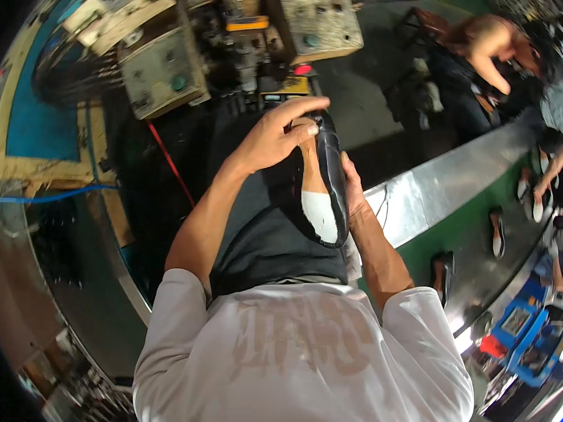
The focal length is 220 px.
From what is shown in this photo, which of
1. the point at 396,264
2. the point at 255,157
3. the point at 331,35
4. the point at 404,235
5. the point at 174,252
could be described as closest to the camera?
the point at 255,157

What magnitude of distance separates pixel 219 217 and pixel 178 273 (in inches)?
4.81

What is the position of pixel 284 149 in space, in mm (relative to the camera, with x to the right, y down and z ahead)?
(3, -90, 312)

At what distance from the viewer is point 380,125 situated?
130.7 cm

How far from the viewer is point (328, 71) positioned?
1259mm

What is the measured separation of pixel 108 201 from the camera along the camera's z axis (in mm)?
647

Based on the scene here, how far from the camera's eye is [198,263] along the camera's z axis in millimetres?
348

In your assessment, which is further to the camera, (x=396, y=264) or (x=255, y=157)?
(x=396, y=264)

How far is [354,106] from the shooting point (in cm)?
128.7

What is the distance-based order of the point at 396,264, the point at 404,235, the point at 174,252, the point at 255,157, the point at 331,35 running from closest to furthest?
the point at 255,157 < the point at 174,252 < the point at 396,264 < the point at 331,35 < the point at 404,235

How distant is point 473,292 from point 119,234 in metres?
1.733

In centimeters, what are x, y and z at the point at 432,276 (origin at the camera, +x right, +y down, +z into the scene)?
(61.5, 27.6, 70.8)

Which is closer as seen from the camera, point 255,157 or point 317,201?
point 255,157

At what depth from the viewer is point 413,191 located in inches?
25.39

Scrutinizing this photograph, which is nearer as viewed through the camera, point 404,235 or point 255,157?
point 255,157

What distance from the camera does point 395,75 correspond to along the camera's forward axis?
4.120 feet

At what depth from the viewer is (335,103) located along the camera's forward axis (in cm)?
130.1

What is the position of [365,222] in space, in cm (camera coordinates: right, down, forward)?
(17.5, 2.5, 43.2)

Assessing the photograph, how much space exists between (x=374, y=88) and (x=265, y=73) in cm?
85.2

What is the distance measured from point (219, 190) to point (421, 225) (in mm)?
686

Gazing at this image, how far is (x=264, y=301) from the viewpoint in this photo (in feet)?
1.214

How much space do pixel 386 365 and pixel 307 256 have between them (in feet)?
0.988

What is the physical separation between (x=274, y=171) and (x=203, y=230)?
237 millimetres
